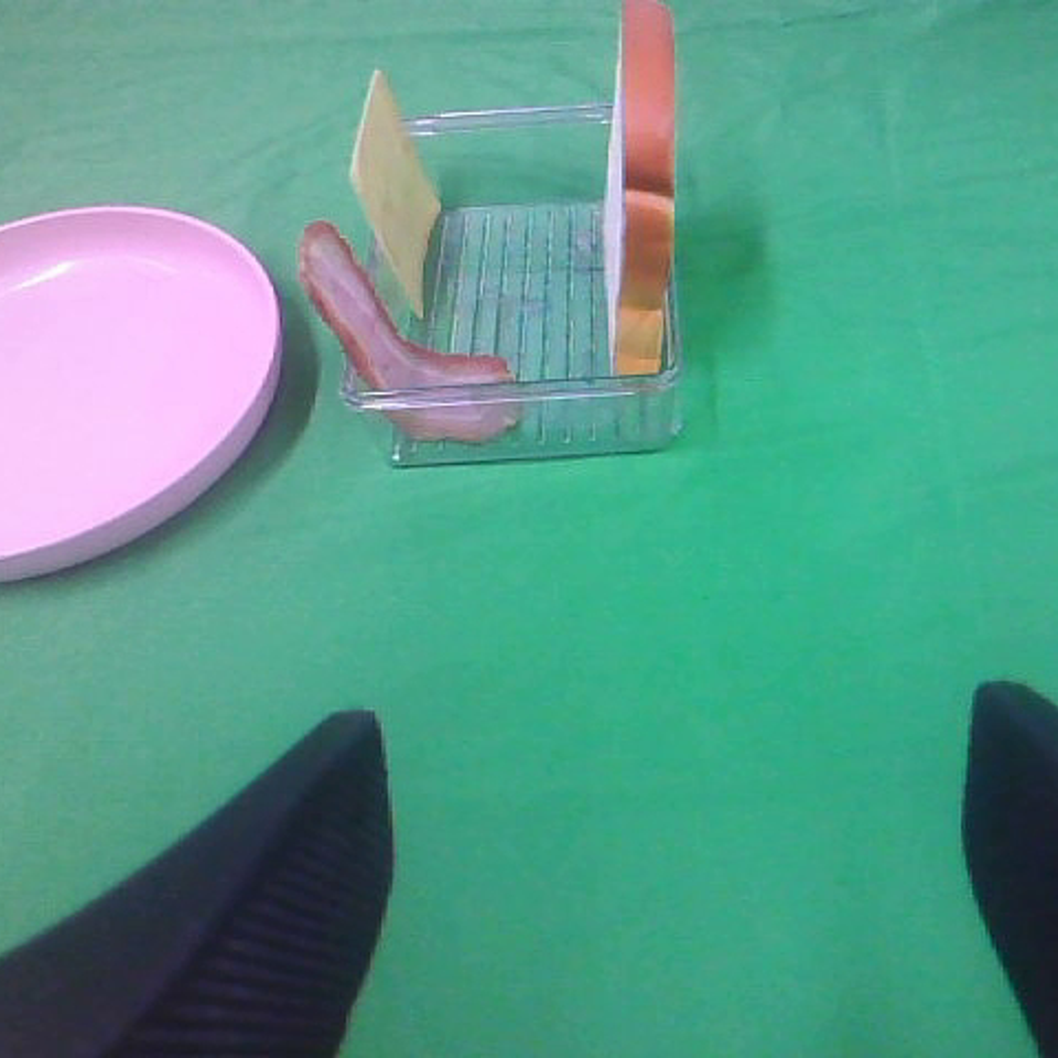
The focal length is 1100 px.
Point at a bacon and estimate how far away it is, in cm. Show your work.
Position in the image: (389, 362)
Edges: (300, 274), (500, 431)
Size in the image = sqrt((500 - 300)^2 + (431 - 274)^2) = 254 px
Actual size: about 9.7 cm
Depth = focal length * actual size / size in the image = 1100 * 9.7 / 254 = 42.0 cm
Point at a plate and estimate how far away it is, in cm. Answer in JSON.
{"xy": [115, 329], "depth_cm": 51.7}
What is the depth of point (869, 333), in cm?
50.0
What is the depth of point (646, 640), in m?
0.406
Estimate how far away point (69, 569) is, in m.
0.438
